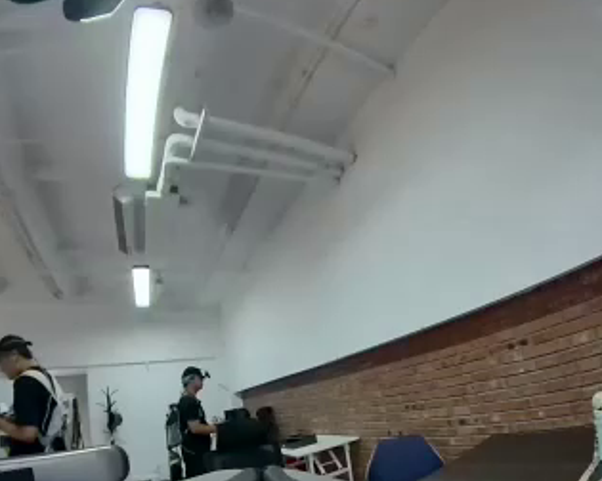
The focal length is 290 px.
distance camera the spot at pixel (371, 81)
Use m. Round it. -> 2.3 metres
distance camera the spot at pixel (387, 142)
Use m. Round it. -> 2.2 metres
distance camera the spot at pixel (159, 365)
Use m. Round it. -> 4.3 metres
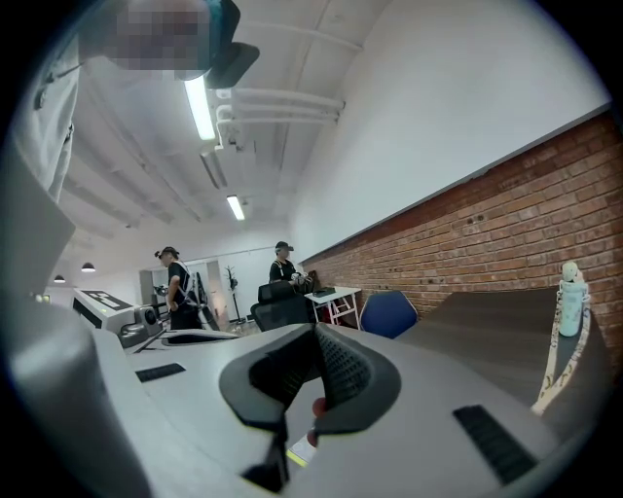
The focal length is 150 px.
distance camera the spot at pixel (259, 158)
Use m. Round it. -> 2.5 metres
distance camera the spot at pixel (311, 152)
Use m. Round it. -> 2.4 metres
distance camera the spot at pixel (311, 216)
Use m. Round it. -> 3.0 metres
